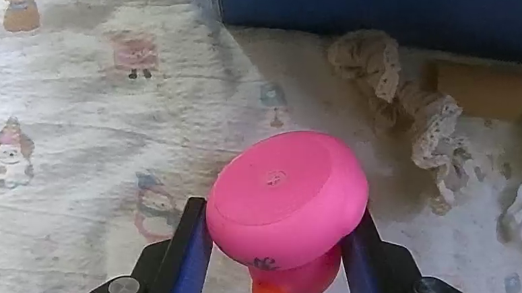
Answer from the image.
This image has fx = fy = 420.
Out of the patterned bedspread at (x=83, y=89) and the pink soft toy, the one further from the camera is the patterned bedspread.
To fit around the pink soft toy, the fingers should spread 4.1 cm.
